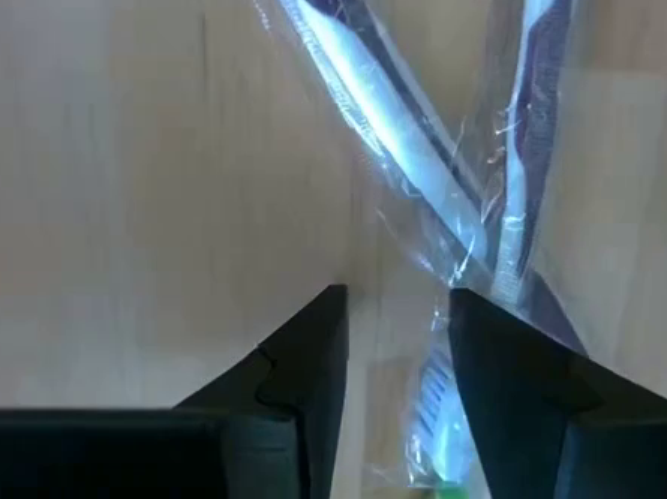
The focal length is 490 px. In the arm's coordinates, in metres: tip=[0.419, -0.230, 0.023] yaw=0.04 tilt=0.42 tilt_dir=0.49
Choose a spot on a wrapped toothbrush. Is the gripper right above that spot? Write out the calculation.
Wrapped toothbrush: pixel (379, 102)
Going straight down, the gripper lands at: (397, 317)
Offset right in the image ≈ -0.007 m
Offset up in the image ≈ 0.046 m
Image right, in the arm's axes = (cos(yaw), sin(yaw)) = (cos(0.04), sin(0.04)) = (0.999, 0.040)
Image up, in the arm's axes = (-sin(yaw), cos(yaw)) = (-0.040, 0.999)
Move = offset right × image right + offset up × image up = -0.007 × (0.999, 0.040) + 0.046 × (-0.040, 0.999) = (-0.009, 0.046) m
New position = tip + move = (0.419, -0.230) + (-0.009, 0.046) = (0.410, -0.184) m
Length of the move = √((-0.009)² + 0.046²) = 0.047 m
Lined up (within 0.02 m)? 0.047 ≥ 0.02, so no
